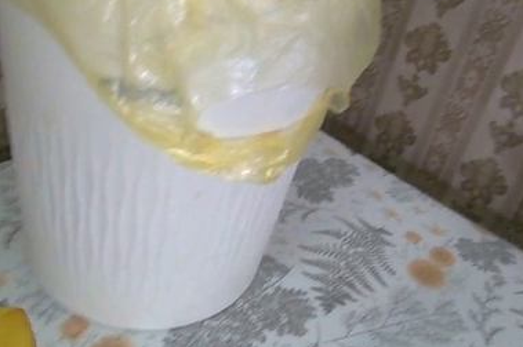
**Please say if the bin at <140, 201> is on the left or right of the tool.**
left

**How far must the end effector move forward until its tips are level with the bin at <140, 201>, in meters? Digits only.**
0.228

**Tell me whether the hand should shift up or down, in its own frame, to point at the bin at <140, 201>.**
down

